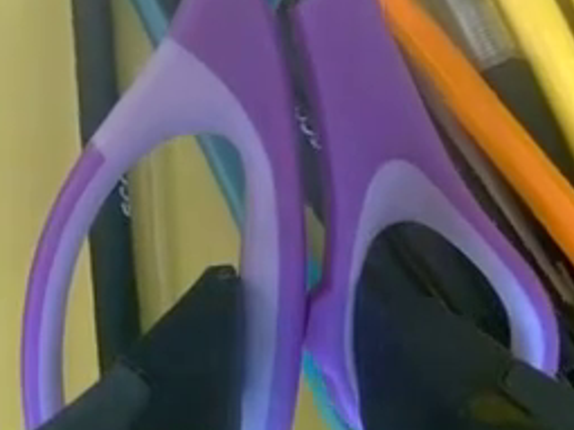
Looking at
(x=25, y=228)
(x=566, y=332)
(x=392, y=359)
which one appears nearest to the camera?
(x=392, y=359)

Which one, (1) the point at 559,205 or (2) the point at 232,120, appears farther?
(1) the point at 559,205

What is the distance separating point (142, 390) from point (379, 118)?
46mm

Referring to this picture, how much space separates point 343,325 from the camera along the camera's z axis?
9.6 centimetres

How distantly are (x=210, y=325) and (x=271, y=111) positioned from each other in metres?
0.028

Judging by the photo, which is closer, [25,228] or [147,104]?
[147,104]

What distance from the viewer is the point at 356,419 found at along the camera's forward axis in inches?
3.94

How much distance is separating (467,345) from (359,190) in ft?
0.078

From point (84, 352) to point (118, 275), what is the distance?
0.019 metres

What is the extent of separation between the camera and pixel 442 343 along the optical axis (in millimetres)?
80

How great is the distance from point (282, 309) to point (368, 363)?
13mm

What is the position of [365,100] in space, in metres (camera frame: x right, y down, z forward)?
(0.010, -0.015, 0.093)

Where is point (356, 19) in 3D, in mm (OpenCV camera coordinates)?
(9, -25, 93)

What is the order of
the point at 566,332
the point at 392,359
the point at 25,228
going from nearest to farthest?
the point at 392,359
the point at 566,332
the point at 25,228

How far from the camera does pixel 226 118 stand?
0.092 meters

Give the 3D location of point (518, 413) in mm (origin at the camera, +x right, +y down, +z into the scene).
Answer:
(20, 17, 66)

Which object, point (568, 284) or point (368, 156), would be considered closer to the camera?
point (368, 156)

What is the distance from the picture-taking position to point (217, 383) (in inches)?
2.74

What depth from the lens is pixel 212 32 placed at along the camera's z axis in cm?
9.1

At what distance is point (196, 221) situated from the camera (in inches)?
6.29

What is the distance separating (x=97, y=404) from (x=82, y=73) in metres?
0.120

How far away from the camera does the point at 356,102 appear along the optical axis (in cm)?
9.3

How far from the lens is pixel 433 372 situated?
76 millimetres
